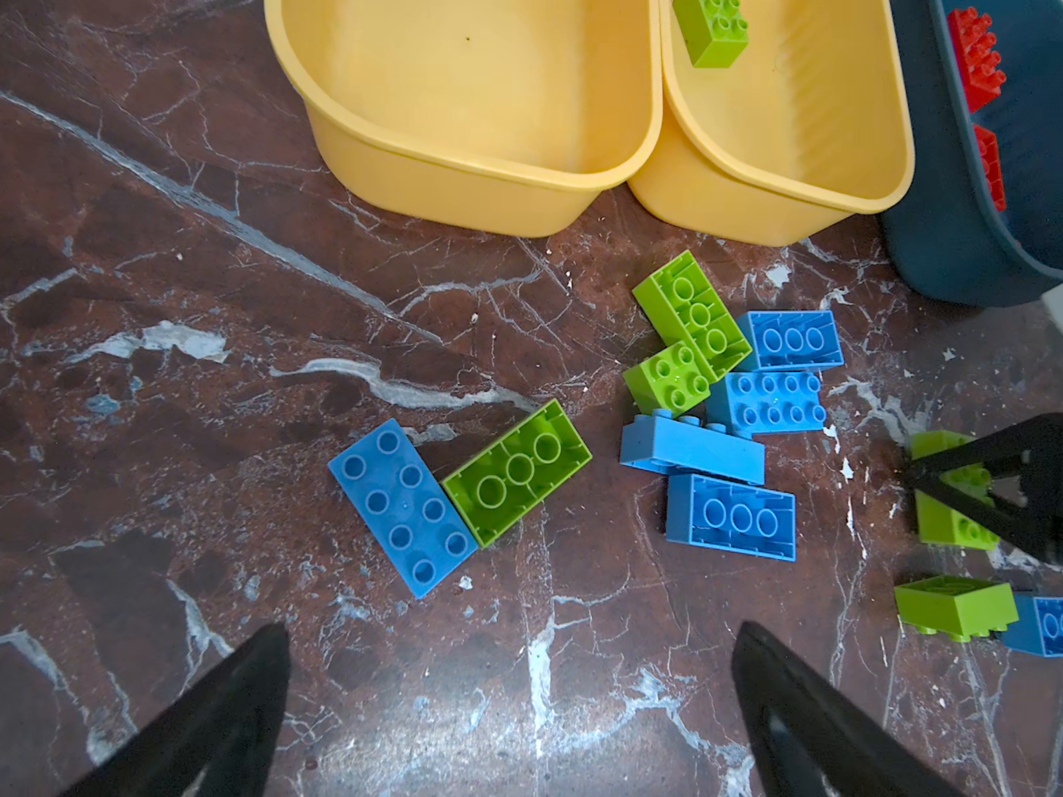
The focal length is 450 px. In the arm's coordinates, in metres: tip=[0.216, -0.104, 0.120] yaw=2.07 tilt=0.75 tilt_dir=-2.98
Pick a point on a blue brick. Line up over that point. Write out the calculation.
Blue brick: pixel (399, 499)
Going straight down, the gripper lands at: (437, 586)
Error right in the picture ≈ -0.017 m
Error up in the picture ≈ 0.032 m
Picture right, in the arm's axes = (cos(yaw), sin(yaw)) = (cos(2.07), sin(2.07)) = (-0.479, 0.878)
Picture up, in the arm's axes = (-sin(yaw), cos(yaw)) = (-0.878, -0.479)
Move = error right · picture right + error up · picture up = -0.017 · (-0.479, 0.878) + 0.032 · (-0.878, -0.479) = (-0.020, -0.030) m
New position = tip + move = (0.216, -0.104) + (-0.020, -0.030) = (0.196, -0.134) m
Distance to move = √((-0.020)² + (-0.030)²) = 0.036 m
Lined up before moving (within 0.02 m)? 0.036 ≥ 0.02, so no
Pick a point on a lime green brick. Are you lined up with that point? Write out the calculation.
Lime green brick: pixel (961, 607)
Going straight down, the gripper lands at: (437, 586)
Error right in the picture ≈ 0.285 m
Error up in the picture ≈ -0.023 m
Picture right, in the arm's axes = (cos(yaw), sin(yaw)) = (cos(2.07), sin(2.07)) = (-0.479, 0.878)
Picture up, in the arm's axes = (-sin(yaw), cos(yaw)) = (-0.878, -0.479)
Move = error right · picture right + error up · picture up = 0.285 · (-0.479, 0.878) + (-0.023) · (-0.878, -0.479) = (-0.116, 0.261) m
New position = tip + move = (0.216, -0.104) + (-0.116, 0.261) = (0.100, 0.157) m
Distance to move = √((-0.116)² + 0.261²) = 0.286 m
Lined up (within 0.02 m)? 0.286 ≥ 0.02, so no
